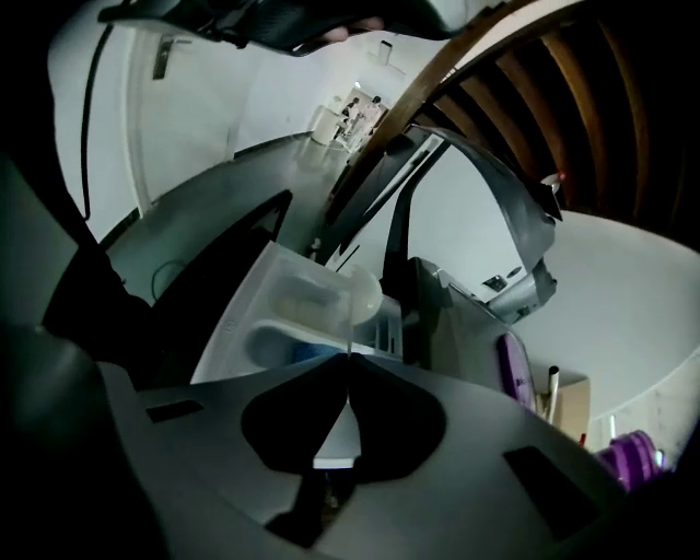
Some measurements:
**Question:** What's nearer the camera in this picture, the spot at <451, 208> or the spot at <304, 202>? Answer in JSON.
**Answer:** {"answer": "spot at <451, 208>"}

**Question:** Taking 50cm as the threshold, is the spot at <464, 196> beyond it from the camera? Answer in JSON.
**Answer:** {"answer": false}

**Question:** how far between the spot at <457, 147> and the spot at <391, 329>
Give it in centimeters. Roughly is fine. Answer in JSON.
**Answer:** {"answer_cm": 46}

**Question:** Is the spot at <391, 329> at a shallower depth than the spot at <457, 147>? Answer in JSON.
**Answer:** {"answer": true}

